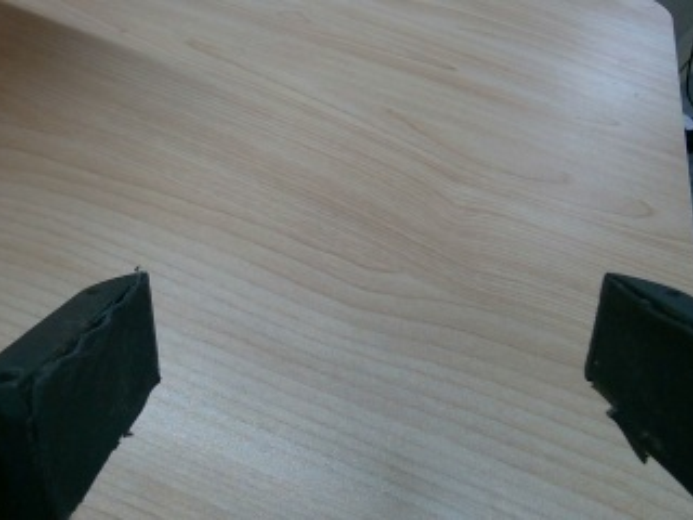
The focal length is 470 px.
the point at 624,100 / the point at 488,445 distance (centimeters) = 23.9
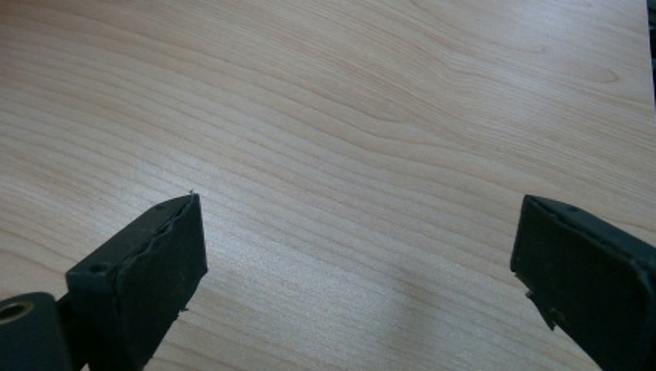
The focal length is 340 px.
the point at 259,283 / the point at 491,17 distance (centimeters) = 20.8
